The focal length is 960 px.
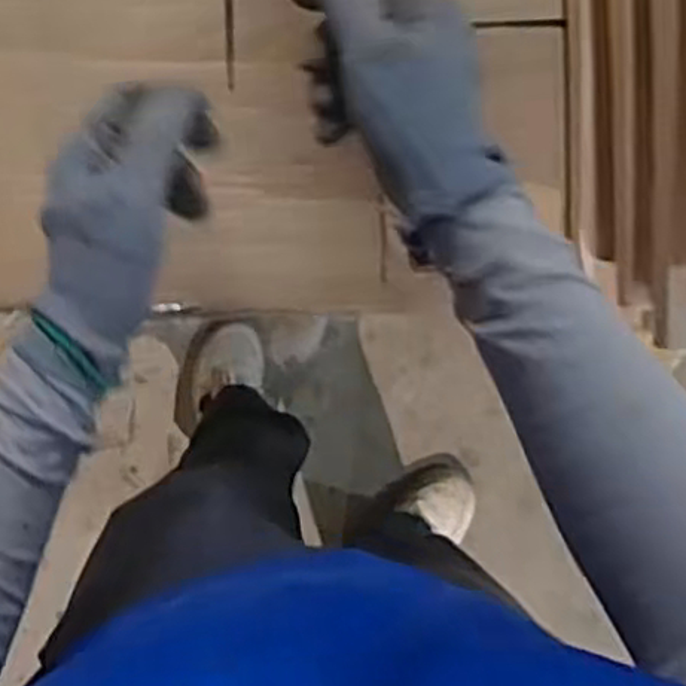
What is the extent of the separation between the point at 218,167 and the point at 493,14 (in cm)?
21.1

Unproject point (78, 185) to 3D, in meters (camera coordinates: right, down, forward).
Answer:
(-0.112, -0.067, 0.392)

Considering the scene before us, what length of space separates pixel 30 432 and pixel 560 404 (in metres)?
0.216

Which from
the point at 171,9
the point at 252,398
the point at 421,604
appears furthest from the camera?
the point at 252,398

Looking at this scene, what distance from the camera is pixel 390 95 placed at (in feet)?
1.303

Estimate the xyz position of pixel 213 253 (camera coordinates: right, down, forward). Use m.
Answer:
(-0.089, -0.061, 0.647)

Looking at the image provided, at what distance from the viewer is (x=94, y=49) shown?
63.6cm

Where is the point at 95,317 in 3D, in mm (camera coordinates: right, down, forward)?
(-103, -11, 392)

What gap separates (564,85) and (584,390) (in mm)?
314

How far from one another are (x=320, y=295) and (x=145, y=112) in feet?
0.902

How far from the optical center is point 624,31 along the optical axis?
1.849 feet

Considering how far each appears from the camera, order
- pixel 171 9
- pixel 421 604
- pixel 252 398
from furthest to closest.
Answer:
pixel 252 398 → pixel 171 9 → pixel 421 604

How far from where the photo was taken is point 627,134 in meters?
0.571

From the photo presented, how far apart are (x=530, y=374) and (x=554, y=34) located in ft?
1.065

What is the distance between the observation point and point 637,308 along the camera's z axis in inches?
23.15

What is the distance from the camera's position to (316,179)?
2.149ft

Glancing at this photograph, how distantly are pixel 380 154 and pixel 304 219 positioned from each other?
24.4 cm

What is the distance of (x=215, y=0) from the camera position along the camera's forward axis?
0.640 metres

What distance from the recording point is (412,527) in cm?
135.6

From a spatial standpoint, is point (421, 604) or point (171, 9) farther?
point (171, 9)

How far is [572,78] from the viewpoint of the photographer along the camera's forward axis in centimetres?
64.2
